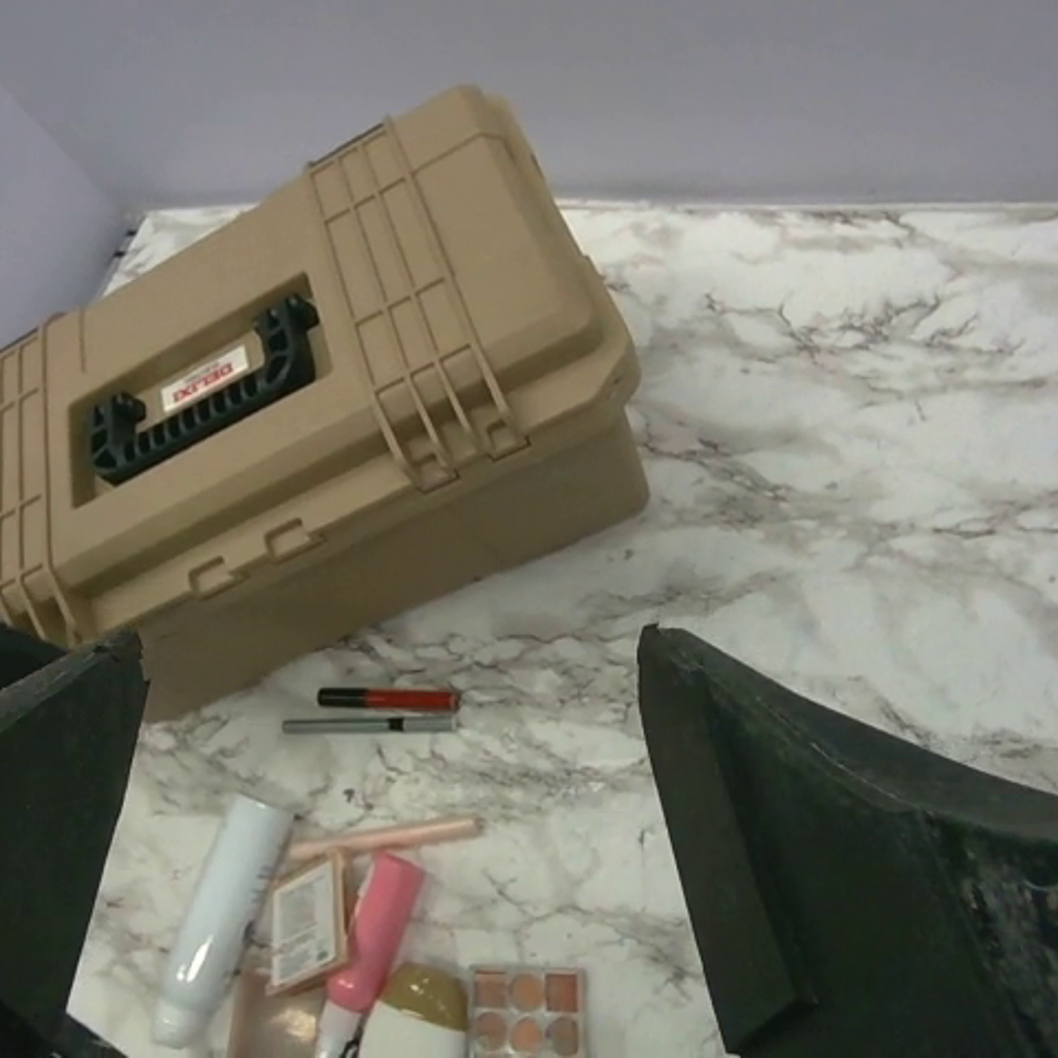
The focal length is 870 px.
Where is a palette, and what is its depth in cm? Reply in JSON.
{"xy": [525, 1008], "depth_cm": 47.6}
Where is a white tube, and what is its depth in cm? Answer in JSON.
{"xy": [247, 849], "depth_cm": 55.3}
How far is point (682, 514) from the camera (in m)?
0.57
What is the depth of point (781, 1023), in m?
0.09
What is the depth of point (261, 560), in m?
0.46
